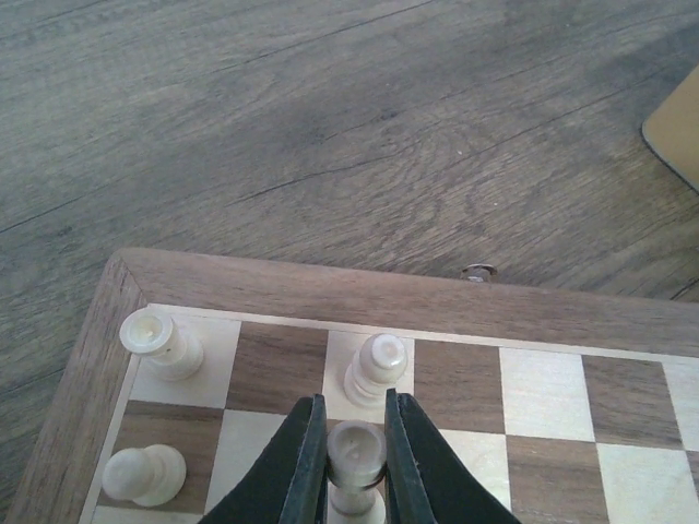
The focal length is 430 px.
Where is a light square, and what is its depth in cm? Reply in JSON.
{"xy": [544, 390], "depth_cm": 14.8}
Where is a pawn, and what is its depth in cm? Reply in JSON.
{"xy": [146, 475], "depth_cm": 10.6}
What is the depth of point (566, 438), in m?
0.141
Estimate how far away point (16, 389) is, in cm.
15.8
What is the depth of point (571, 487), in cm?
13.4
